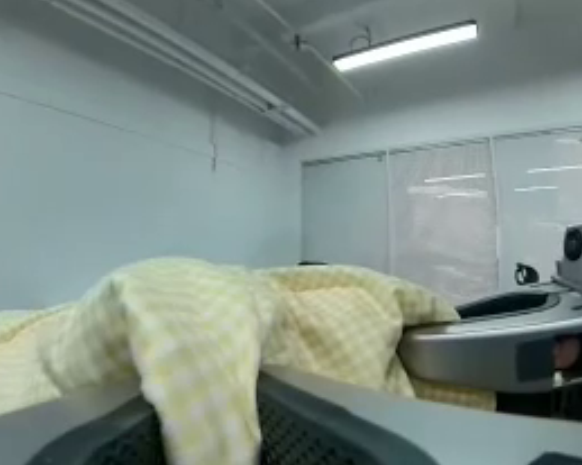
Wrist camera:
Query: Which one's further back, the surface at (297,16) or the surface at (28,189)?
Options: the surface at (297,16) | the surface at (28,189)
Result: the surface at (297,16)
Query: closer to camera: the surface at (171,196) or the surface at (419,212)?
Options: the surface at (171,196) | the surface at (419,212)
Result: the surface at (171,196)
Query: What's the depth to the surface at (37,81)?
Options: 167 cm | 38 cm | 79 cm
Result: 167 cm
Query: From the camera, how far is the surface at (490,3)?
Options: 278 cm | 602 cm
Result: 278 cm
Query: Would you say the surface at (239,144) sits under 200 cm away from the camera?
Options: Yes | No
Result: No
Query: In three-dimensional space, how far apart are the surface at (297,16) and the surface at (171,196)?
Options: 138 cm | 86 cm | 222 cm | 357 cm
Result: 222 cm
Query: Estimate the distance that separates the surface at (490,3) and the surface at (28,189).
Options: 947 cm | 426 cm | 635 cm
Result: 426 cm
